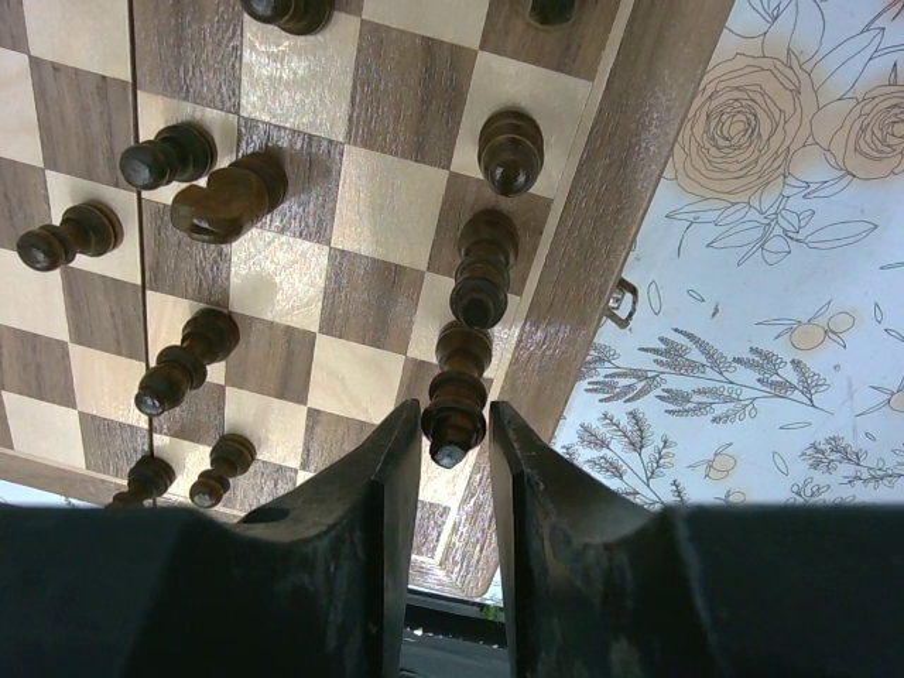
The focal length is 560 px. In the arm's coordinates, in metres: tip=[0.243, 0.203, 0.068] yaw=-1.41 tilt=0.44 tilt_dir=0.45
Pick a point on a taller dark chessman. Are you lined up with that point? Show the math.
Taller dark chessman: at (208, 332)
Spot straight below the gripper: (451, 417)
Gap right in the image ≈ -0.079 m
Gap up in the image ≈ 0.012 m
Image right, in the arm's axes = (cos(yaw), sin(yaw)) = (cos(-1.41), sin(-1.41)) = (0.160, -0.987)
Image up, in the arm's axes = (-sin(yaw), cos(yaw)) = (0.987, 0.160)
Move = gap right * image right + gap up * image up = -0.079 * (0.160, -0.987) + 0.012 * (0.987, 0.160) = (-0.001, 0.080) m
New position = tip + move = (0.243, 0.203) + (-0.001, 0.080) = (0.242, 0.283) m
Length of the move = sqrt((-0.001)^2 + 0.080^2) = 0.080 m
Lined up (within 0.02 m)? 0.080 >= 0.02, so no
